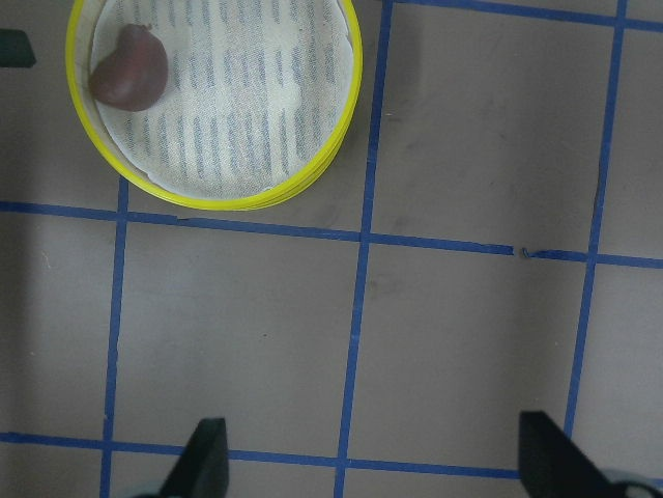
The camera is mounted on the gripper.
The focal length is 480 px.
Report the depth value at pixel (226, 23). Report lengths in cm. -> About 43.1 cm
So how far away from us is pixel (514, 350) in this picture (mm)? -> About 501 mm
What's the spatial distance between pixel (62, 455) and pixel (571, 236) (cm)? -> About 57.2 cm
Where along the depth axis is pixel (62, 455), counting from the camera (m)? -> About 0.493 m
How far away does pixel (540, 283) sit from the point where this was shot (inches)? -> About 19.5 in
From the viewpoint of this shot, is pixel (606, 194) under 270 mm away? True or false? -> False
